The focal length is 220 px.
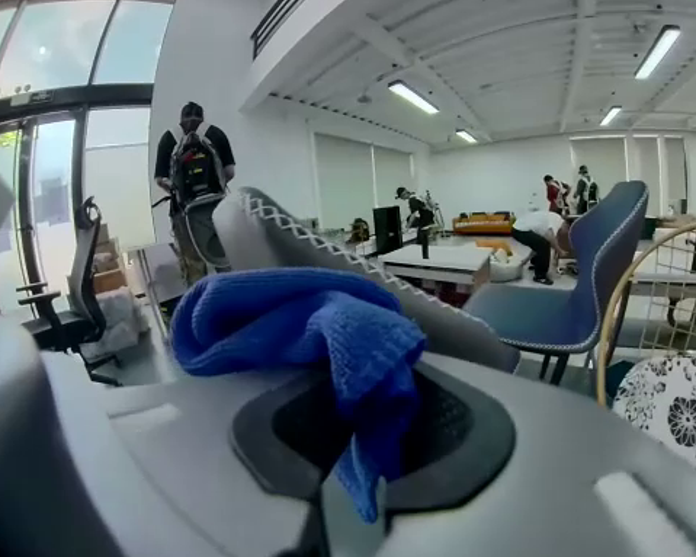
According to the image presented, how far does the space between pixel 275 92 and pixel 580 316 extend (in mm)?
3856

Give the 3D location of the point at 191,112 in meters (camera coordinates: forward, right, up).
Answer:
(1.121, -1.145, 1.079)

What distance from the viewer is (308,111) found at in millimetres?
2983

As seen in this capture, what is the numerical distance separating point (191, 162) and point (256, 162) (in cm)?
195.9

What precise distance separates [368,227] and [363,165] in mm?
1395

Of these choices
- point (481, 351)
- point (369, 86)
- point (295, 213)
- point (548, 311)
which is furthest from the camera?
point (295, 213)

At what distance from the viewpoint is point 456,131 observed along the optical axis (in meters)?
3.55

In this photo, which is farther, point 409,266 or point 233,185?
point 233,185

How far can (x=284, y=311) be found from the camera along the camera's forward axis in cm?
8.8

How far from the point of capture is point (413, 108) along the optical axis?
3.14 meters

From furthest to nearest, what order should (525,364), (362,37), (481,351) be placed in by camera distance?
(362,37) > (525,364) > (481,351)

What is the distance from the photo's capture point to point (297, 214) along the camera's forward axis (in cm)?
338.2

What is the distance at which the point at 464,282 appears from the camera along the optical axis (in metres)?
0.99

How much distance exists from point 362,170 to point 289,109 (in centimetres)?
204.1

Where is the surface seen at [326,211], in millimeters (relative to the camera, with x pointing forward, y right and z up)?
(3893, -417, 1209)

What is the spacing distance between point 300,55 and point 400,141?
3875 mm

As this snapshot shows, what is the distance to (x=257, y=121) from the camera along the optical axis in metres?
2.58

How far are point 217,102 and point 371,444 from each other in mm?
3545

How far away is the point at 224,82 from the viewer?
81.91 inches

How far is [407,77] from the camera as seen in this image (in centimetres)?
214.5

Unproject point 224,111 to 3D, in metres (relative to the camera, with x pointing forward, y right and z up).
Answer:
(2.241, -1.720, 2.098)

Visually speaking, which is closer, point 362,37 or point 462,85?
point 362,37

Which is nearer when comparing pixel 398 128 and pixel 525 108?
pixel 525 108
